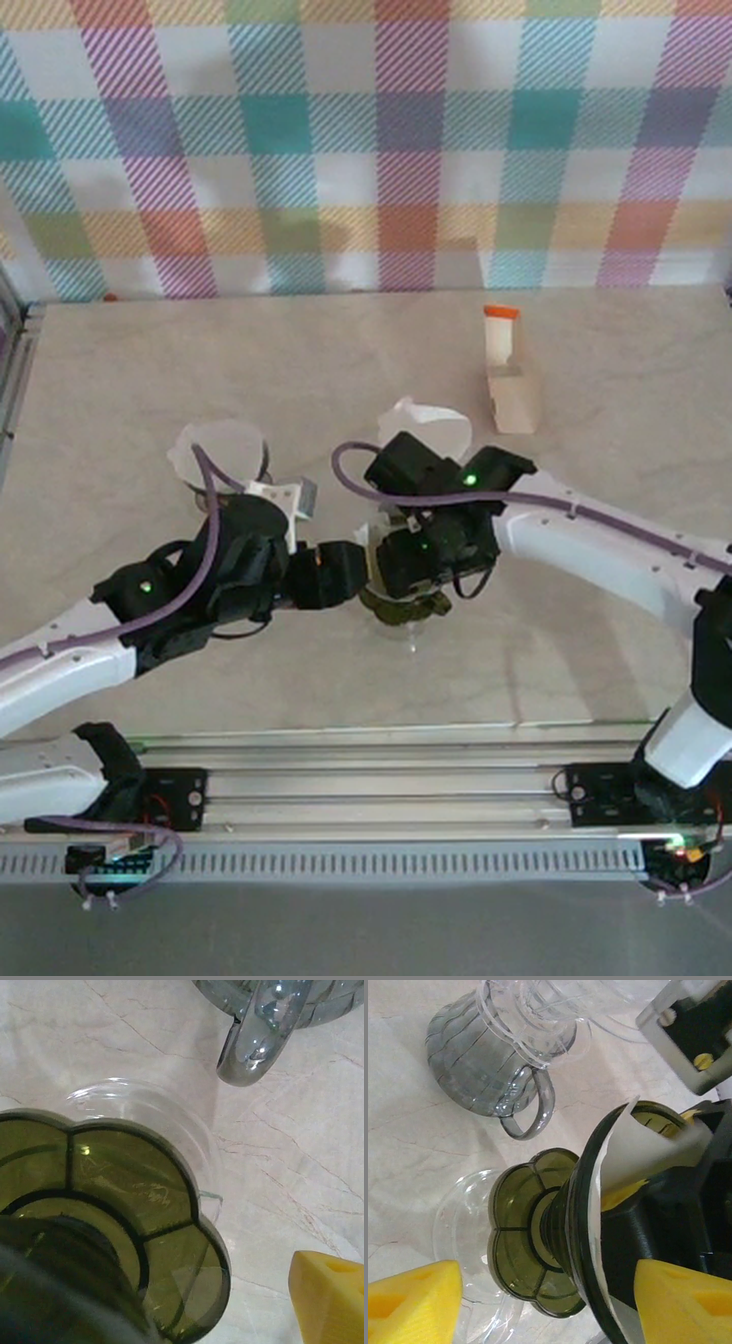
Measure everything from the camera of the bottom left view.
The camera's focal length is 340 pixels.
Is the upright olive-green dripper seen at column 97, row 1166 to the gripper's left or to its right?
left
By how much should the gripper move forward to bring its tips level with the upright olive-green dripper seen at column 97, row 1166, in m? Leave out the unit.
0.013
